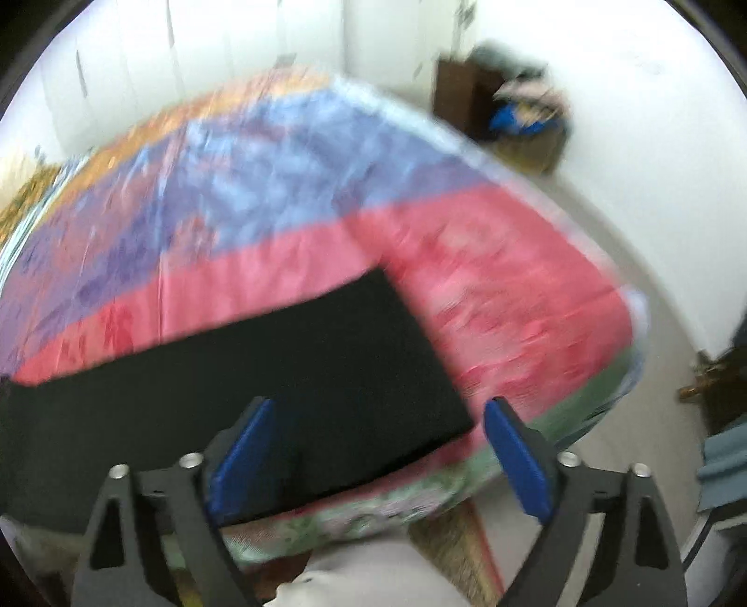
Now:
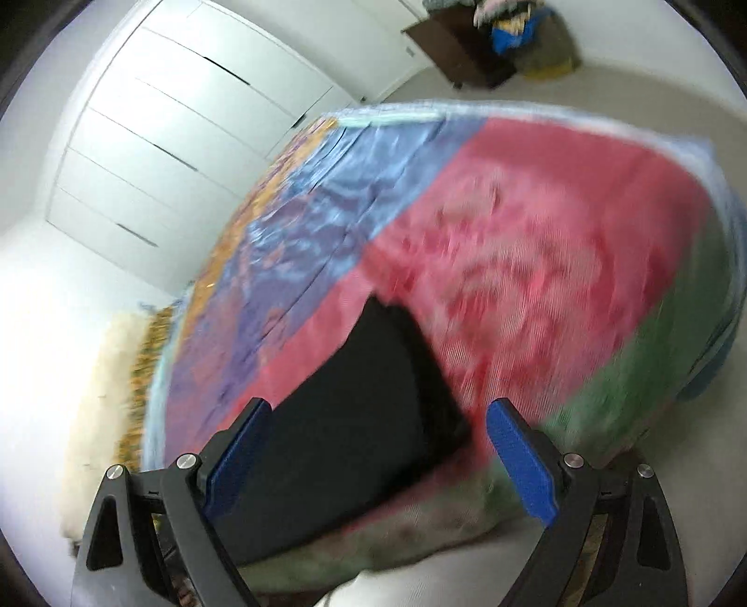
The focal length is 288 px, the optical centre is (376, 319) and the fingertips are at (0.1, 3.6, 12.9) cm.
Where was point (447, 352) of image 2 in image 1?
[443, 349]
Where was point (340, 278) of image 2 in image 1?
[306, 226]
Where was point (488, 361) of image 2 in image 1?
[485, 368]
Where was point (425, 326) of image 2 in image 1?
[420, 317]
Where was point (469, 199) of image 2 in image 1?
[474, 235]
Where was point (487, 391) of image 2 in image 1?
[483, 391]
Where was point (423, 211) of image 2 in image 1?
[424, 217]
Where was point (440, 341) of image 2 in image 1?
[434, 336]
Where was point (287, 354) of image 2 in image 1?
[204, 274]
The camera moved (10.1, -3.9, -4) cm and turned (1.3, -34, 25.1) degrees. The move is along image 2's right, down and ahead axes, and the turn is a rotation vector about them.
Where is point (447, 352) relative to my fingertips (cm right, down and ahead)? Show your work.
Same point in image 1: (443, 349)
Lens distortion: small
Without the rotation = (443, 349) rotated by (-1.3, 34, -25.1) degrees = (692, 276)
Shift in x = 692 - 447 = 245 px
Pixels from centre = 692 - 376 = 316 px
Depth = (focal length * move right - pixels from centre * move ahead) / shift = (288 * 10.1 - 316 * (-4)) / 245 = (2908.8 - (-1264)) / 245 = 4172.8 / 245 = 17.0 cm
Right of the camera = (x - centre x) * depth / focal length = (447 - 376) * 17.0 / 288 = 4.2 cm
Down from the camera = (y - centre y) * depth / focal length = (352 - 319) * 17.0 / 288 = 1.9 cm
Offset = (right, down, depth) - fingertips = (4.2, 1.9, 17.0) - (0.1, 3.6, 12.9) = (4.1, -1.7, 4.1) cm
Between the fingers? no
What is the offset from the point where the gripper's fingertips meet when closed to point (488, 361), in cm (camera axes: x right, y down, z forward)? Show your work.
Same point in image 1: (485, 368)
Lens distortion: small
Without the rotation = (485, 368) rotated by (-1.3, 34, -25.1) degrees = (802, 270)
Shift in x = 802 - 488 = 314 px
Pixels from centre = 802 - 376 = 426 px
Depth = (focal length * move right - pixels from centre * move ahead) / shift = (288 * 10.1 - 426 * (-4)) / 314 = (2908.8 - (-1704)) / 314 = 4612.8 / 314 = 14.7 cm
Right of the camera ~ 6.1 cm
Down from the camera ~ 2.3 cm
Offset = (right, down, depth) - fingertips = (6.1, 2.3, 14.7) - (0.1, 3.6, 12.9) = (6.0, -1.3, 1.8) cm
Between the fingers? no
